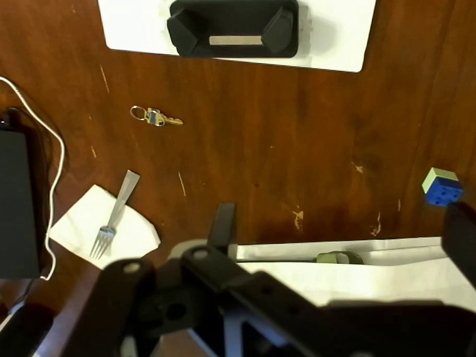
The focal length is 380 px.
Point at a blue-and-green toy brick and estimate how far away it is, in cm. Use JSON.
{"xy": [442, 188], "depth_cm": 48.9}
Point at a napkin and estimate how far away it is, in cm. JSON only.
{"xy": [139, 236], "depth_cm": 64.6}
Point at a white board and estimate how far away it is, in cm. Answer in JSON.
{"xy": [133, 22], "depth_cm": 43.7}
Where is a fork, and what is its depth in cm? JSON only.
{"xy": [115, 216], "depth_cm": 62.5}
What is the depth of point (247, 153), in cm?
53.2
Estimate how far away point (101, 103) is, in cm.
50.7
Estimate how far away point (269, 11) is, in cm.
40.6
